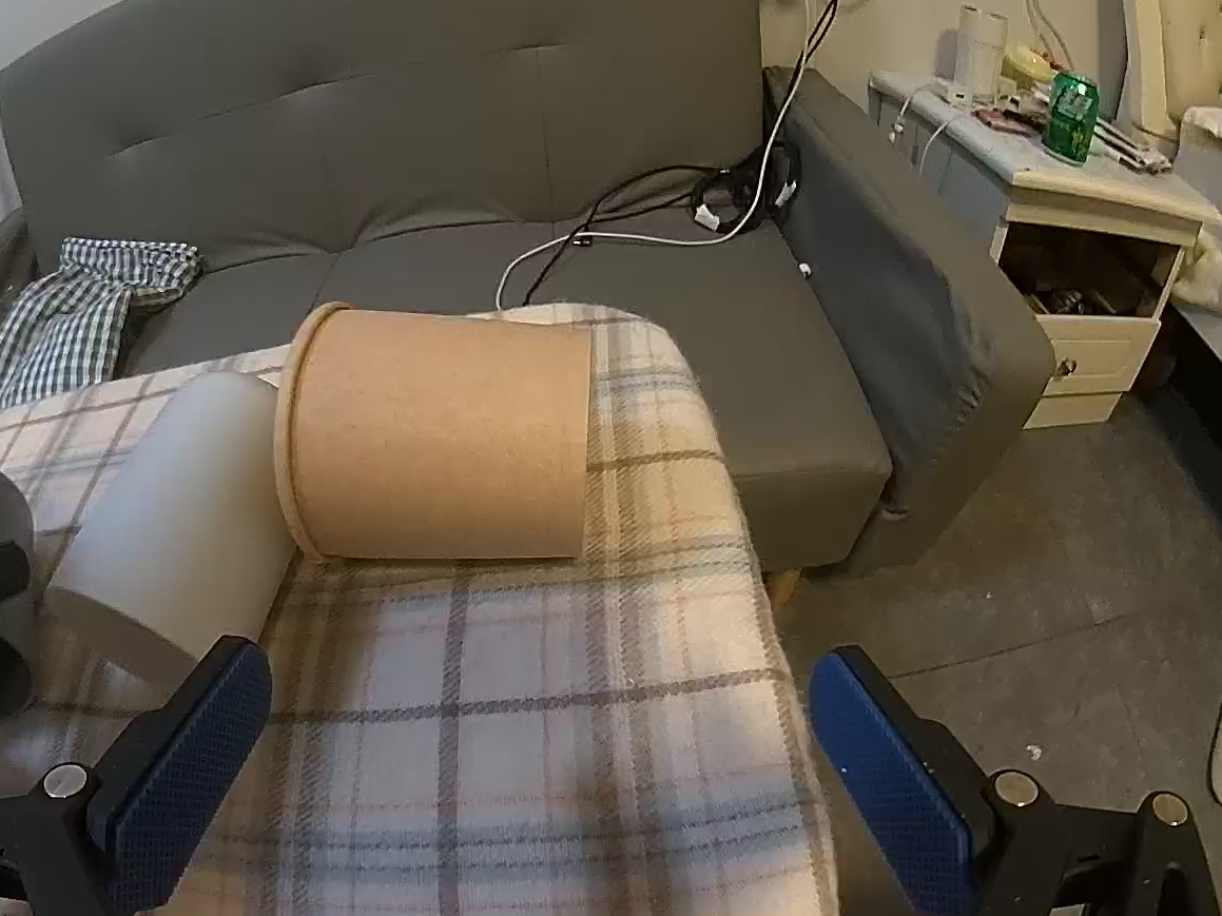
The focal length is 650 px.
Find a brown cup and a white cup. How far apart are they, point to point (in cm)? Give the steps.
Brown cup: at (439, 446), depth ~ 17.5 cm
White cup: at (196, 509), depth ~ 17.3 cm
Gap in the image plane ~ 7.7 cm
Depth gap = 17.5 - 17.3 = 0.2 cm
Total distance = sqrt(gap in the image plane**2 + depth gap**2) = sqrt(7.7**2 + 0.2**2) = 7.7 cm
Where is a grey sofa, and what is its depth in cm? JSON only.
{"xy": [439, 151], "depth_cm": 76.0}
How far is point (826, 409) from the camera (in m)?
0.55
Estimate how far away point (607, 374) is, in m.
0.28
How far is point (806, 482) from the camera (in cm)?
52.3
